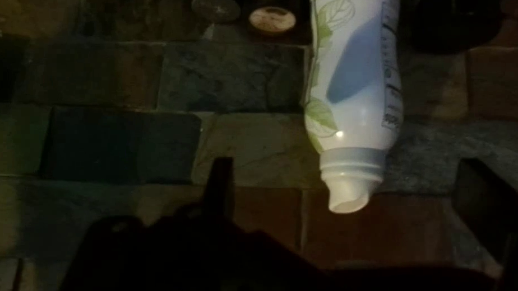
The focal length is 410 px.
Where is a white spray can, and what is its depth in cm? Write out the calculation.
Position in the image: (354, 102)
Endpoints: (309, 77), (398, 74)
Apparent span = sqrt((398 - 309)**2 + (77 - 74)**2) = 89 px
Actual span ~ 4.6 cm
Depth = focal length * actual span / apparent span = 410 * 4.6 / 89 = 21.2 cm
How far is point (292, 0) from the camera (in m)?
0.244
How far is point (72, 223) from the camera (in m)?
0.250
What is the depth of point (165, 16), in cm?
28.8
